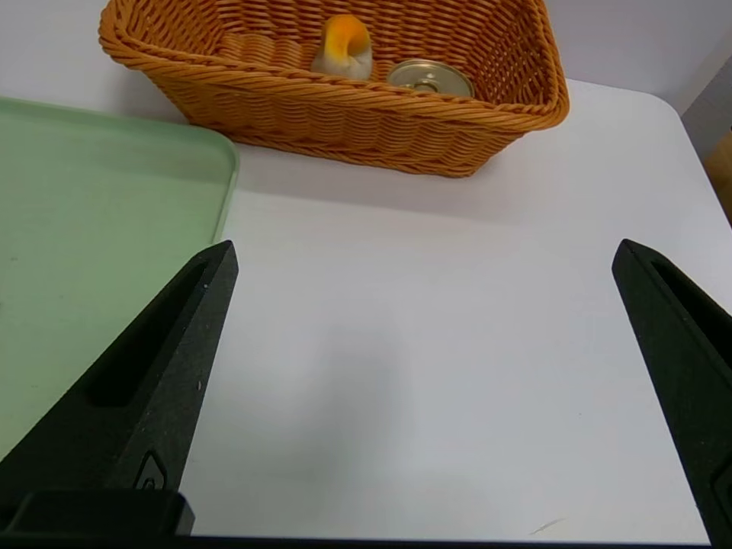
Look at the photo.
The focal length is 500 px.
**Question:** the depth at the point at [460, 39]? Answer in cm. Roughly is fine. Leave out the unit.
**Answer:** 44

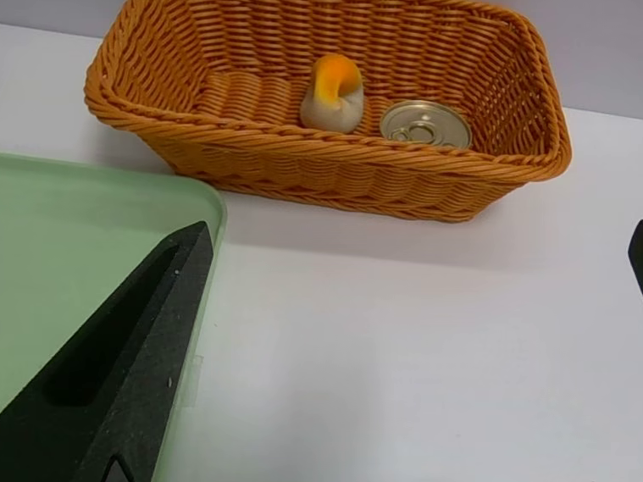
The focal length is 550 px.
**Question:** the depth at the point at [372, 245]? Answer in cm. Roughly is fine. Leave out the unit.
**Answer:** 39

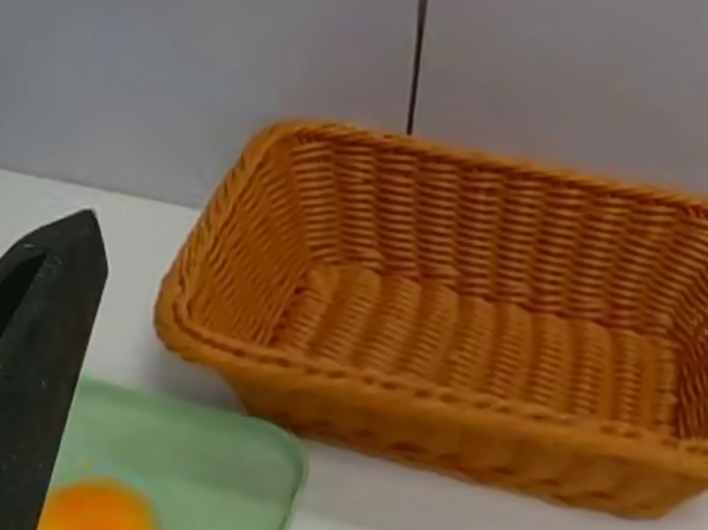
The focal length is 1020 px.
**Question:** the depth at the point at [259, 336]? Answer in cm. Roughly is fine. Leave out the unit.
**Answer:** 54

